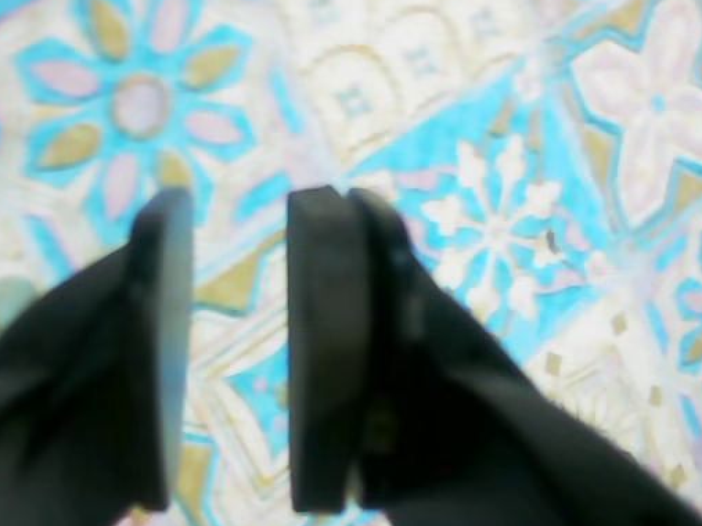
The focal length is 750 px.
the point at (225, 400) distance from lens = 20.8 cm
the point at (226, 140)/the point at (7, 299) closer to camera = the point at (7, 299)
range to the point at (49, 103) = 18.5 cm
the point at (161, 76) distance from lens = 20.0 cm
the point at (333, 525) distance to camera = 22.4 cm
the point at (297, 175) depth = 22.0 cm
